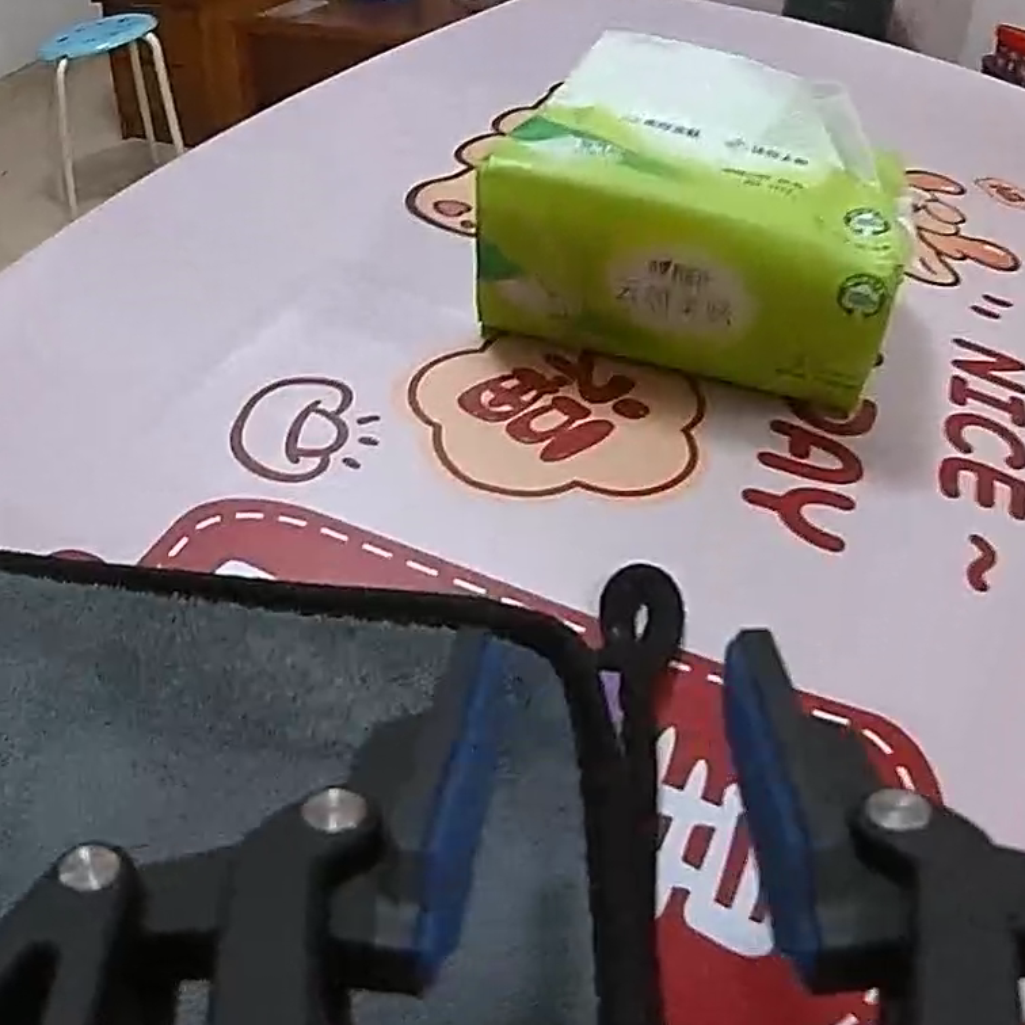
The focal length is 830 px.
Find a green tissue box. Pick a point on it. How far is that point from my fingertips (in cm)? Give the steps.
Where the fingertips would meet: at (616, 662), depth ~ 12.9 cm
Green tissue box: at (693, 210), depth ~ 23.5 cm
Forward = object depth - fingertip depth = 23.5 - 12.9 = 10.6 cm
Right of the fingertips ~ 2.3 cm
Down from the fingertips ~ -10.2 cm
Straight-line distance = sqrt(forward**2 + right**2 + down**2) = sqrt(10.6**2 + 2.3**2 + (-10.2)**2) = 14.9 cm
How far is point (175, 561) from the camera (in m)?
0.199
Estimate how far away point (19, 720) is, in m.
0.146
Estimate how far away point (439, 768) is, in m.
0.086
